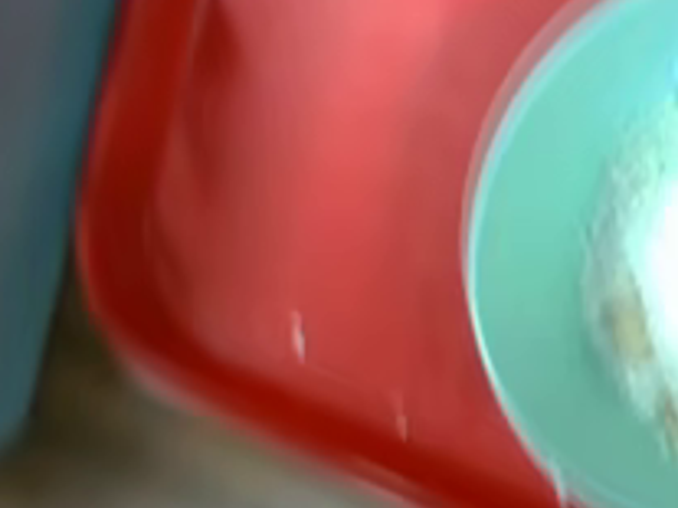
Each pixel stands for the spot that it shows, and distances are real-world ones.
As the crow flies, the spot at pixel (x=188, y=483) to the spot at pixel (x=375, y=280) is 8.6 cm.
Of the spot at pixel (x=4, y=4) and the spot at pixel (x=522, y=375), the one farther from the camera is the spot at pixel (x=4, y=4).
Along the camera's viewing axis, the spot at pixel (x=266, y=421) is 28.4 cm out.
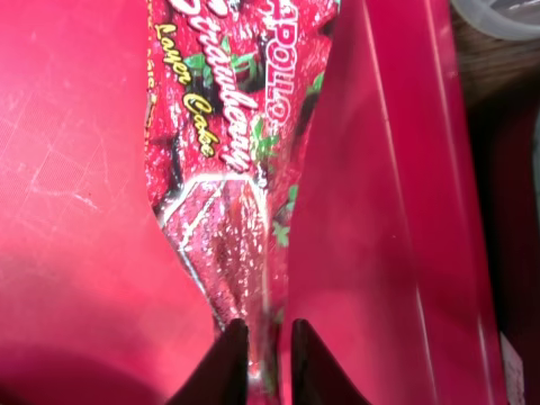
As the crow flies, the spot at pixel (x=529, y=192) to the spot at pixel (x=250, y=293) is 6.2 cm.
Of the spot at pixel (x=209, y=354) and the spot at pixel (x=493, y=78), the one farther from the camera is the spot at pixel (x=493, y=78).
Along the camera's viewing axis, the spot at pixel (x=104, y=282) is 11.7 cm out.
